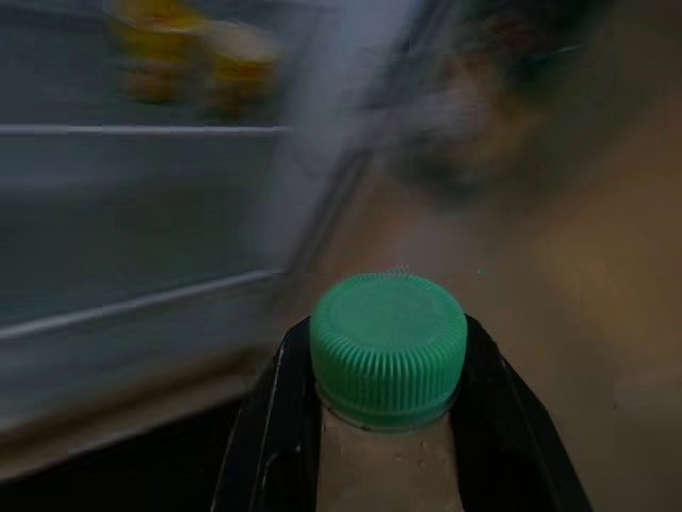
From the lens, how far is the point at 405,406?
0.072 m

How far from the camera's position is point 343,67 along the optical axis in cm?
41.3

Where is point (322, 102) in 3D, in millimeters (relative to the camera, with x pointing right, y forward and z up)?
(-19, 442, 153)

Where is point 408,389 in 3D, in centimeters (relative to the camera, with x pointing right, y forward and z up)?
(1.1, 7.0, -2.2)

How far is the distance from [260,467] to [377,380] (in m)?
0.022

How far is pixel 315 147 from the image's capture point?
0.463 metres

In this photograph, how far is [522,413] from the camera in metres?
0.072

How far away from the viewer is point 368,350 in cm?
7.1

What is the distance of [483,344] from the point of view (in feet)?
0.281

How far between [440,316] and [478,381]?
1.3 cm

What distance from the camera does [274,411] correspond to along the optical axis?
0.238ft

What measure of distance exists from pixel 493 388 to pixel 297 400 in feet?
0.113

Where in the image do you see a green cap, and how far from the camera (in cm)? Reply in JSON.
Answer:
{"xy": [389, 346], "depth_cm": 7.2}

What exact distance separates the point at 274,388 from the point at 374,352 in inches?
0.78

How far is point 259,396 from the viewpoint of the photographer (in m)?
0.076
